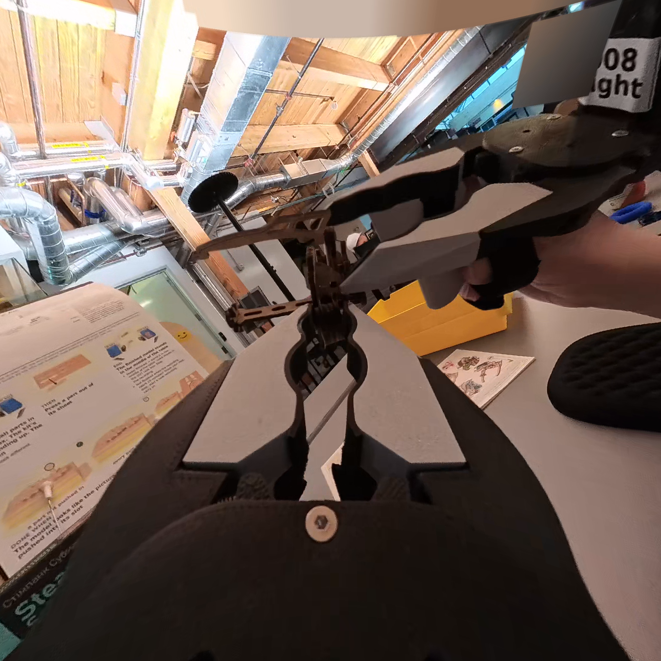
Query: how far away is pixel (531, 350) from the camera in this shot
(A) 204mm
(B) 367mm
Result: (B) 367mm
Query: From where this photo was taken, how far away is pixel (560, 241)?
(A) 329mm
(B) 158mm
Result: (B) 158mm
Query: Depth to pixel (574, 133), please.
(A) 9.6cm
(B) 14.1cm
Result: (B) 14.1cm
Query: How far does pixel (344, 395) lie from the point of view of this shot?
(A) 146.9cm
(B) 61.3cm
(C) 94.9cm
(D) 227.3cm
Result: (B) 61.3cm
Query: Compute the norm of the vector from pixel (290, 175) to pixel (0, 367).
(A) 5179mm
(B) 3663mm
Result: (A) 5179mm
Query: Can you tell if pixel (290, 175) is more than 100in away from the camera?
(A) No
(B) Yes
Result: (B) Yes
